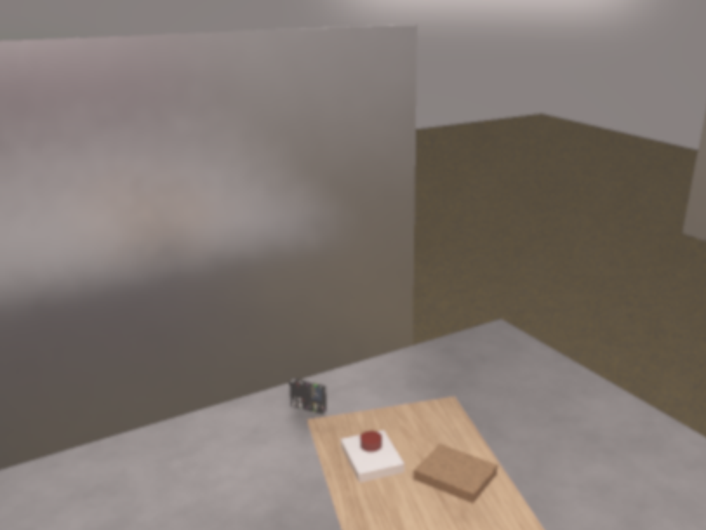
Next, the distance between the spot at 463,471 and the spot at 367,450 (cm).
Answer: About 12 cm
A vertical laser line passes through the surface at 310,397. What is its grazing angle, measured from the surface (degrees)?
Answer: About 1 degree
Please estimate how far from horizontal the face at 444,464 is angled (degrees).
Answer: About 0 degrees
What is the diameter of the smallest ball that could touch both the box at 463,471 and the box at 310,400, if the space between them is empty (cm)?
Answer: About 17 cm
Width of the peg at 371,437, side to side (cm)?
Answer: About 3 cm
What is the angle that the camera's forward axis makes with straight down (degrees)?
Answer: About 68 degrees
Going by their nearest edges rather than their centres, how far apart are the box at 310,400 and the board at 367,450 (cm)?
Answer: About 8 cm
